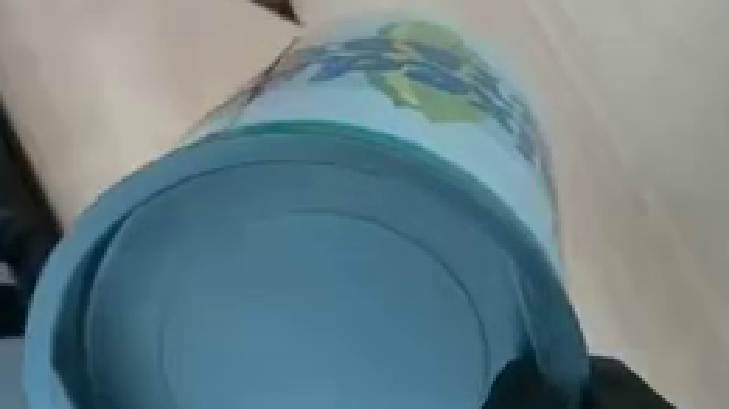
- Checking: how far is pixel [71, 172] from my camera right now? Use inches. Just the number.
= 17.4
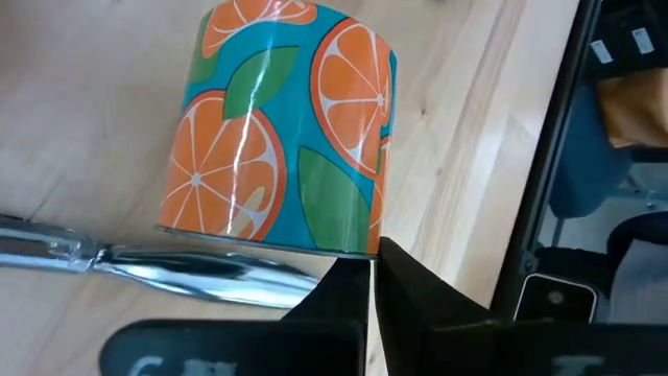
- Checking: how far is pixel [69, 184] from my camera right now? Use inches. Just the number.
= 4.5
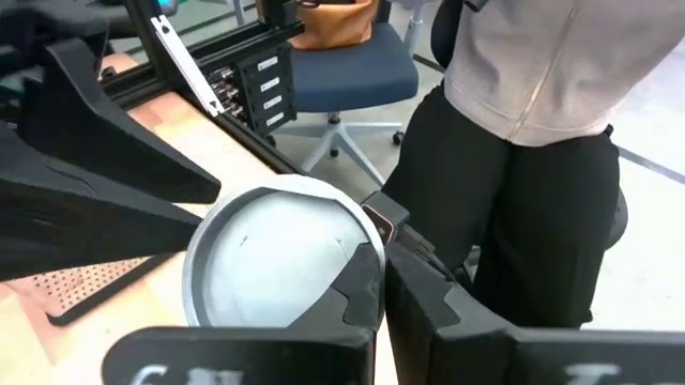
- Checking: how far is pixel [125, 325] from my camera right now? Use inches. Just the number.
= 12.7
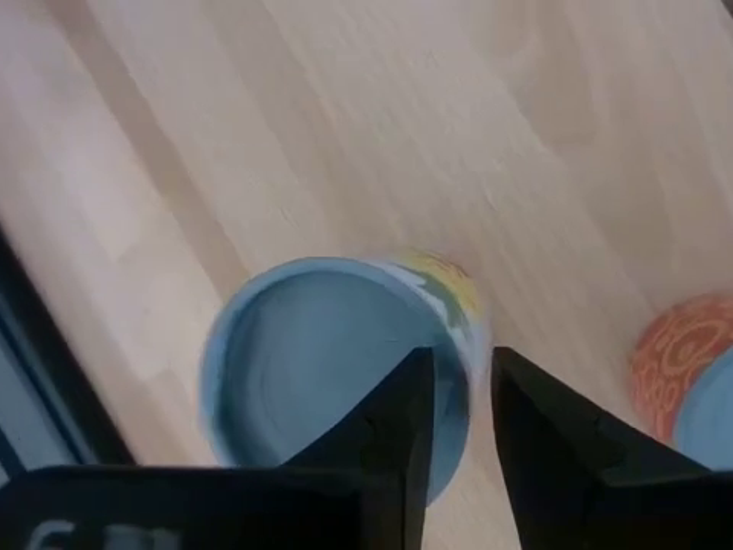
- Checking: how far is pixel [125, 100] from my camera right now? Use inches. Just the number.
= 11.0
